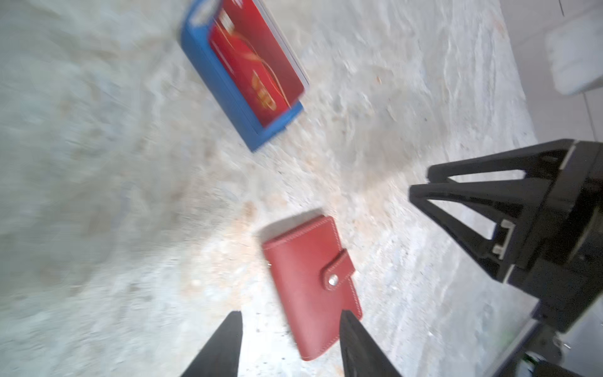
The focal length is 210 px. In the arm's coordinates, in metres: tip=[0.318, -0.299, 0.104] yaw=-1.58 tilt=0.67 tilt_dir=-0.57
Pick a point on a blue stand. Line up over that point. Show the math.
Blue stand: at (198, 50)
Spot straight below the gripper: (245, 271)
Offset right in the image: about -0.044 m
Offset up in the image: about 0.169 m
Image right, in the arm's axes = (cos(yaw), sin(yaw)) = (cos(-1.58), sin(-1.58)) = (-0.009, -1.000)
Image up, in the arm's axes = (-sin(yaw), cos(yaw)) = (1.000, -0.009)
Move = offset right * image right + offset up * image up = -0.044 * (-0.009, -1.000) + 0.169 * (1.000, -0.009) = (0.169, 0.042) m
Target = tip + move = (0.318, -0.299) + (0.169, 0.042) = (0.487, -0.257) m
Distance to move = sqrt(0.169^2 + 0.042^2) = 0.174 m
Lined up already (within 0.02 m)? 0.174 >= 0.02, so no
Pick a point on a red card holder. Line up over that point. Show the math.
Red card holder: at (312, 270)
Spot straight below the gripper: (245, 271)
Offset right in the image: about 0.062 m
Offset up in the image: about -0.002 m
Image right, in the arm's axes = (cos(yaw), sin(yaw)) = (cos(-1.58), sin(-1.58)) = (-0.009, -1.000)
Image up, in the arm's axes = (-sin(yaw), cos(yaw)) = (1.000, -0.009)
Move = offset right * image right + offset up * image up = 0.062 * (-0.009, -1.000) + (-0.002) * (1.000, -0.009) = (-0.003, -0.062) m
Target = tip + move = (0.318, -0.299) + (-0.003, -0.062) = (0.315, -0.361) m
Distance to move = sqrt((-0.003)^2 + (-0.062)^2) = 0.062 m
Lined up already (within 0.02 m)? 0.062 >= 0.02, so no
